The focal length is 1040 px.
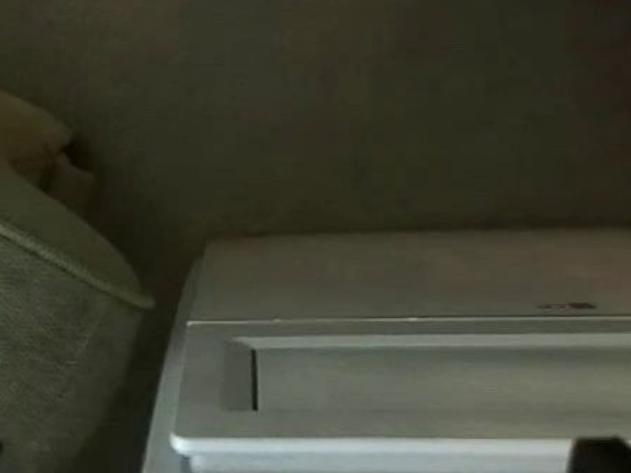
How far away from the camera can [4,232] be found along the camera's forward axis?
22.08 inches

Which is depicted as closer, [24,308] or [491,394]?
[491,394]

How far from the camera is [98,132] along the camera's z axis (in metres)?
1.25

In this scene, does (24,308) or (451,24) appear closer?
(24,308)

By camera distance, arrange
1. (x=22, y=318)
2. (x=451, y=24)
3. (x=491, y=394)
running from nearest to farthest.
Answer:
(x=491, y=394) → (x=22, y=318) → (x=451, y=24)

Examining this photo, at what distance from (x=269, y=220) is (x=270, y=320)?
66.1cm

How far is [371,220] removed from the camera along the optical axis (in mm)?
1283

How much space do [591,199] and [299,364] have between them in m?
0.81

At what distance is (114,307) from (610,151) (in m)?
0.84

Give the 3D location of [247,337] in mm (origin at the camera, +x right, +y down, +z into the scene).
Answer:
(-38, 56, 586)

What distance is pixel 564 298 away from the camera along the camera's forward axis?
2.220 feet

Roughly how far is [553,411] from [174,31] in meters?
0.86

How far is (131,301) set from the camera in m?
0.61

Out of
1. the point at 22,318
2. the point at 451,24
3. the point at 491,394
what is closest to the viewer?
the point at 491,394

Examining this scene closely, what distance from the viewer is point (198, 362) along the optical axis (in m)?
0.55

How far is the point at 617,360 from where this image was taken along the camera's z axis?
0.57 m

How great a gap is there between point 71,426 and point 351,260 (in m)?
0.32

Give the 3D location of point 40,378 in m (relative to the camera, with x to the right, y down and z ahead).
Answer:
(-0.154, 0.080, 0.572)

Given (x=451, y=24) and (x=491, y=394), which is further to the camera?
(x=451, y=24)

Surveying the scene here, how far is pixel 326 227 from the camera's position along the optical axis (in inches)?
50.36

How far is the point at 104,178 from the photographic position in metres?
1.25

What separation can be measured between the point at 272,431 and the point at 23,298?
0.580 ft

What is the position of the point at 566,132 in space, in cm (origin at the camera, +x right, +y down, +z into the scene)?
(27.5, -11.4, 128.9)
